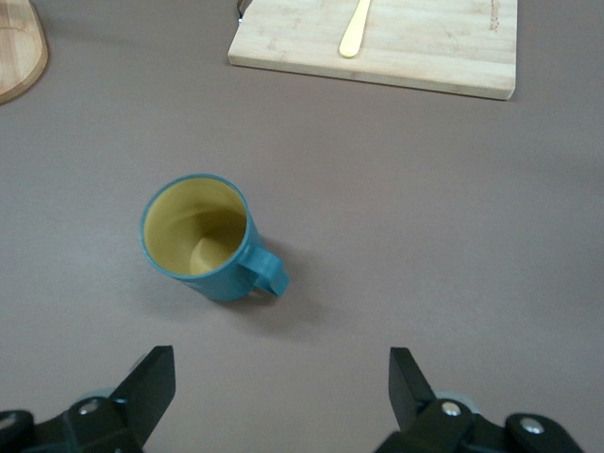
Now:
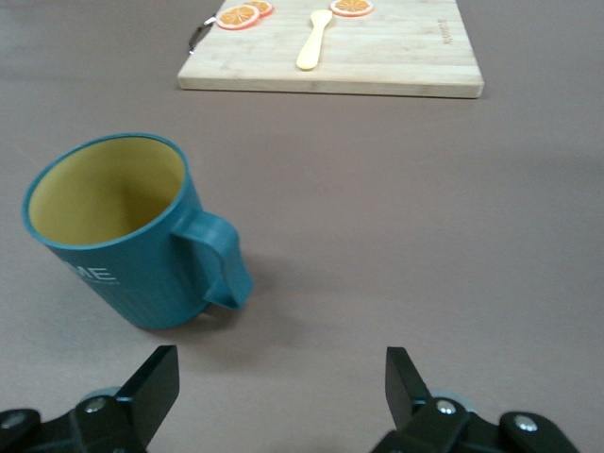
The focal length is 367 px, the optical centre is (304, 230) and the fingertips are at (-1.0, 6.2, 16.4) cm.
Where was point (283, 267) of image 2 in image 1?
[312, 258]
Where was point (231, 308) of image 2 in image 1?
[272, 293]
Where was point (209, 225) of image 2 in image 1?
[263, 258]
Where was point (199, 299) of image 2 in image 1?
[251, 285]
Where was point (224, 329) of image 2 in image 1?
[267, 305]
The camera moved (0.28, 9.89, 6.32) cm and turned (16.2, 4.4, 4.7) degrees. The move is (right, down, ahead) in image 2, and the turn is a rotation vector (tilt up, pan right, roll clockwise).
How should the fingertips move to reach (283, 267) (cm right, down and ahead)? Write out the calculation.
In image 1: (312, 258)
Lens distortion: small
Corrected for the turn = (312, 258) rotated by (-16.2, -4.4, -4.7) degrees = (290, 368)
Disparity in y = 368 - 267 = 101 px
Pixels from centre = 368 - 230 = 138 px
Depth = (focal length * move down - pixels from centre * move ahead) / disparity = (367 * 9.89 - 138 * 6.32) / 101 = (3629.63 - 872.16) / 101 = 2757.47 / 101 = 27.3 cm
Right of the camera = (x - centre x) * depth / focal length = (283 - 304) * 27.3 / 367 = -1.6 cm
Down from the camera = (y - centre y) * depth / focal length = (267 - 230) * 27.3 / 367 = 2.8 cm
From the fingertips = (right, down, depth) - fingertips = (-1.6, 2.8, 27.3) - (-1.0, 6.2, 16.4) = (-0.6, -3.4, 10.9) cm
Between the fingers? no
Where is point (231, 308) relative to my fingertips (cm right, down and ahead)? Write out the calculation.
In image 1: (272, 293)
Lens distortion: small
Corrected for the turn = (272, 293) rotated by (-16.2, -4.4, -4.7) degrees = (249, 414)
Disparity in y = 414 - 308 = 106 px
Pixels from centre = 414 - 230 = 184 px
Depth = (focal length * move down - pixels from centre * move ahead) / disparity = (367 * 9.89 - 184 * 6.32) / 106 = (3629.63 - 1162.88) / 106 = 2466.75 / 106 = 23.3 cm
Right of the camera = (x - centre x) * depth / focal length = (231 - 304) * 23.3 / 367 = -4.6 cm
Down from the camera = (y - centre y) * depth / focal length = (308 - 230) * 23.3 / 367 = 5.0 cm
From the fingertips = (right, down, depth) - fingertips = (-4.6, 5.0, 23.3) - (-1.0, 6.2, 16.4) = (-3.6, -1.2, 6.9) cm
Between the fingers? no
